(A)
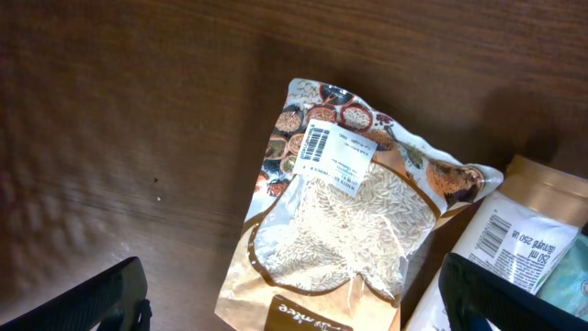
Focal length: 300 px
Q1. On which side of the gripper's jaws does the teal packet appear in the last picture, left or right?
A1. right

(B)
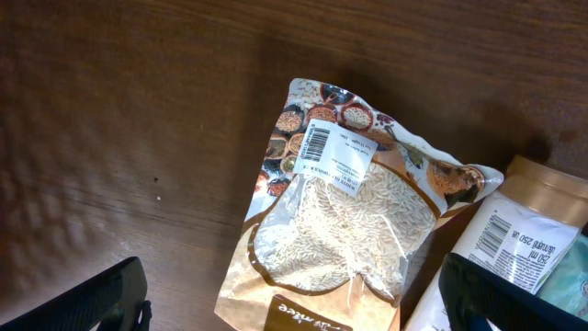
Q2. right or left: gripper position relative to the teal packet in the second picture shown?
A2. left

